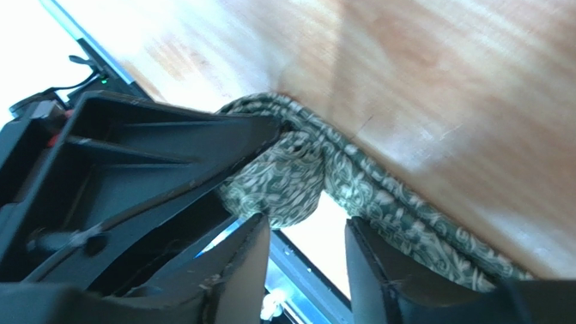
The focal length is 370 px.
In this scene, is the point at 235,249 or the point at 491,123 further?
the point at 235,249

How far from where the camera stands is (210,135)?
0.15 metres

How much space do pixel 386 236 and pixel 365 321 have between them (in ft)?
0.15

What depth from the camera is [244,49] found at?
0.15 metres

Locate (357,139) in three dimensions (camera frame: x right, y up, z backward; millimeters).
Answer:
(25, 8, -129)

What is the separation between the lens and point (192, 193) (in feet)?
0.46

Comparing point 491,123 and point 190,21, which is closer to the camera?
point 491,123

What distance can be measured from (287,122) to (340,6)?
0.208 ft

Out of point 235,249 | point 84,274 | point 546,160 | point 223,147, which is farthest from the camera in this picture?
point 223,147

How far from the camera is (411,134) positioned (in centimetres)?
10.4

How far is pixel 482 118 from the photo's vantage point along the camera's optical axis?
8.1cm

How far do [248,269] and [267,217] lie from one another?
0.136ft

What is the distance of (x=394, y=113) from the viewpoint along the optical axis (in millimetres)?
104

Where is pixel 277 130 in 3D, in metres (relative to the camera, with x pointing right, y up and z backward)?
(-0.004, 0.013, -0.151)

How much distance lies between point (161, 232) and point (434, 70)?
12.9cm

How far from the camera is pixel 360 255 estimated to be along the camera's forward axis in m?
0.10

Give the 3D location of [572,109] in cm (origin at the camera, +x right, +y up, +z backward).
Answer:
(5.1, 0.9, -6.4)

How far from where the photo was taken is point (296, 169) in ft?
0.48

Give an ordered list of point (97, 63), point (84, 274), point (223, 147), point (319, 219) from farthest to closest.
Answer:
point (97, 63)
point (319, 219)
point (223, 147)
point (84, 274)

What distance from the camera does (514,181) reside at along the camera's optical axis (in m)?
0.08

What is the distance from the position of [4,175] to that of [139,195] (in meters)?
0.04

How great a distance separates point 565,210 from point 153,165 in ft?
0.44

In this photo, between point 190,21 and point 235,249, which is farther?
point 190,21
